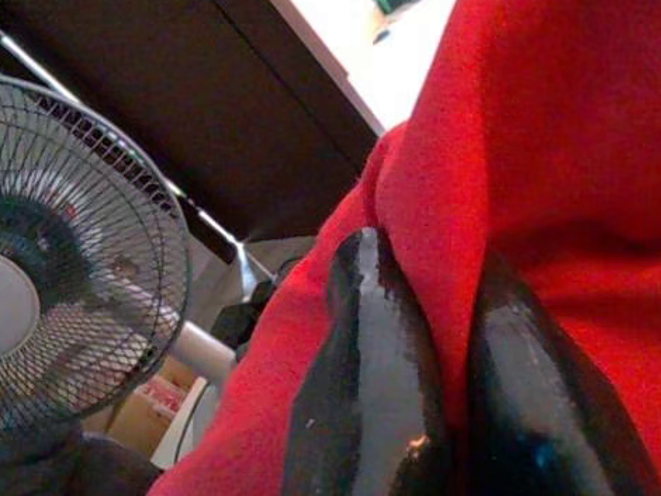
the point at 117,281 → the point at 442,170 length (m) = 0.536
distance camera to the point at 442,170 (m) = 0.068
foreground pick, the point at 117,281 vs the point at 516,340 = point at 516,340
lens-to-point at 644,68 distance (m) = 0.079
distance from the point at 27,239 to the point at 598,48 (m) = 0.554
